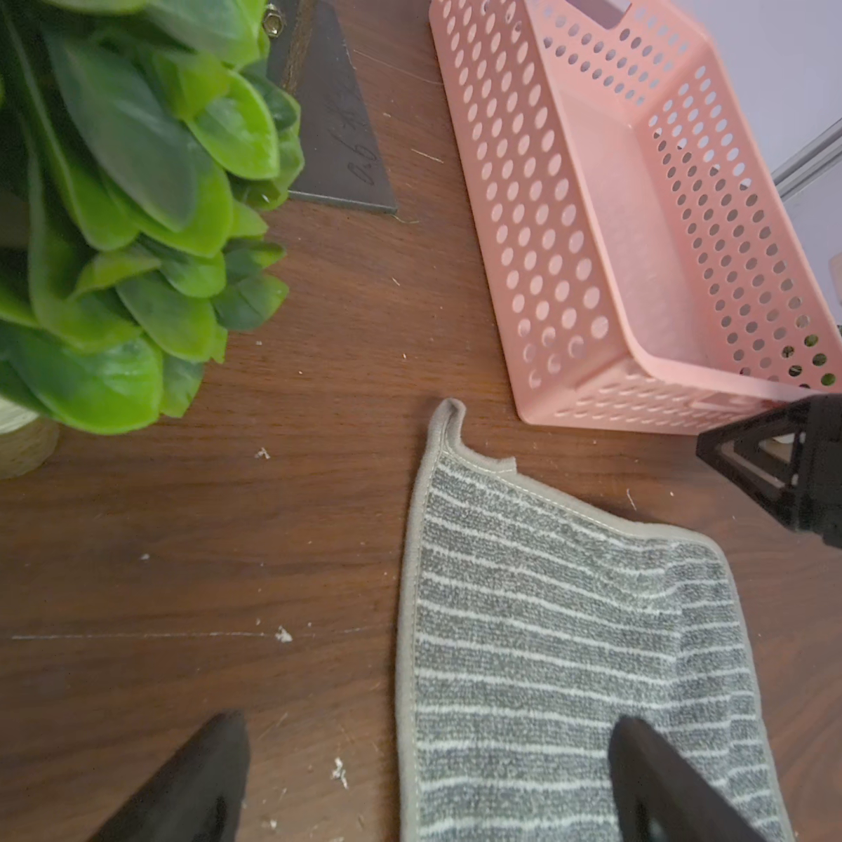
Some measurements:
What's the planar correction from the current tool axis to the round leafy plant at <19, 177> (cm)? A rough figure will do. 6 to the left, 9 up
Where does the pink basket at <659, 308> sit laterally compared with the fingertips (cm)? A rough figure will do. 19 to the right
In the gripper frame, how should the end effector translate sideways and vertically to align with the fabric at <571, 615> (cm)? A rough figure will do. 7 to the right, 9 down
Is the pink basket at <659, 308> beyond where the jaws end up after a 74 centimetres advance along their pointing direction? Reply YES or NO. NO
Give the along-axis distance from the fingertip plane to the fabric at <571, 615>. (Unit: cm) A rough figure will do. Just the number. 11
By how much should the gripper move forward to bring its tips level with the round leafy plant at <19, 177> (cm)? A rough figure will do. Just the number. 2
